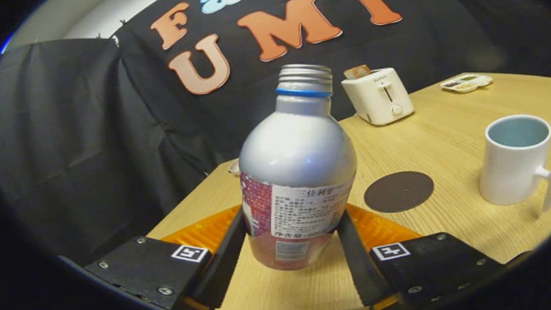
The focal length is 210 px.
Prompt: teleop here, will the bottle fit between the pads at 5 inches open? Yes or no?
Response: Yes.

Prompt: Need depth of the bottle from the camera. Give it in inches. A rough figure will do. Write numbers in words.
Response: Four inches.

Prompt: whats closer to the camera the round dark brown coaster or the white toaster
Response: The round dark brown coaster.

